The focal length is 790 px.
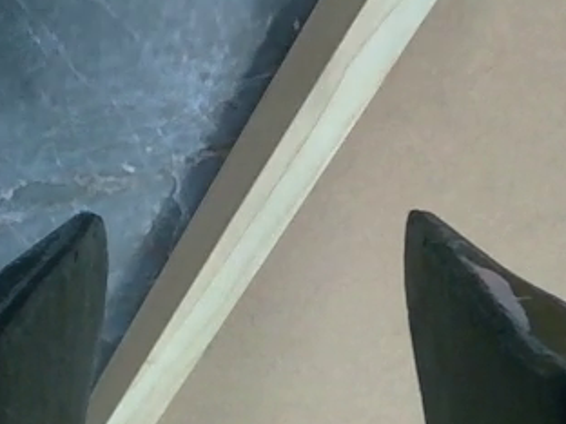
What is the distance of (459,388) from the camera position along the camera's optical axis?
0.106 meters

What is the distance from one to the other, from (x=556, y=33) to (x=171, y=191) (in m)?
0.103

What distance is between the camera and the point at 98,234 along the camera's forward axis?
134 millimetres

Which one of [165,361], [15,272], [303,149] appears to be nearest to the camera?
[15,272]

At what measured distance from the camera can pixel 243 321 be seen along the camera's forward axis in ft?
0.764

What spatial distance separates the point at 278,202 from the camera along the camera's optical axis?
185 millimetres

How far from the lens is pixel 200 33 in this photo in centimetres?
16.2

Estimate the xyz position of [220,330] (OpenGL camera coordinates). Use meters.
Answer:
(-0.018, -0.034, -0.232)

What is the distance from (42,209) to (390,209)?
0.095m

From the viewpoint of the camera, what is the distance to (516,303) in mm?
99

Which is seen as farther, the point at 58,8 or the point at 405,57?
the point at 405,57

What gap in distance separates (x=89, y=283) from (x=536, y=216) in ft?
0.525

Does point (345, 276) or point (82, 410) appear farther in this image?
point (345, 276)

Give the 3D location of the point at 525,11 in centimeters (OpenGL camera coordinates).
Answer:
(5.8, 4.8, -18.5)

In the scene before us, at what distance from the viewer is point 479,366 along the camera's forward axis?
0.096 metres

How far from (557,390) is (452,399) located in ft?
0.129

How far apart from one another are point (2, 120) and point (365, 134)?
8.7 centimetres

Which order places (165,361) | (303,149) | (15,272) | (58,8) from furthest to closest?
(165,361)
(303,149)
(58,8)
(15,272)

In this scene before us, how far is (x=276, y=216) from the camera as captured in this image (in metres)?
0.189

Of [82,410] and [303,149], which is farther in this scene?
[303,149]

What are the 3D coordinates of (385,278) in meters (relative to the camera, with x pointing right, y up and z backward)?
(0.031, -0.020, -0.244)

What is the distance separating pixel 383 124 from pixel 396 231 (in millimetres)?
44

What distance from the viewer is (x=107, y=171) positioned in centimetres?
18.0
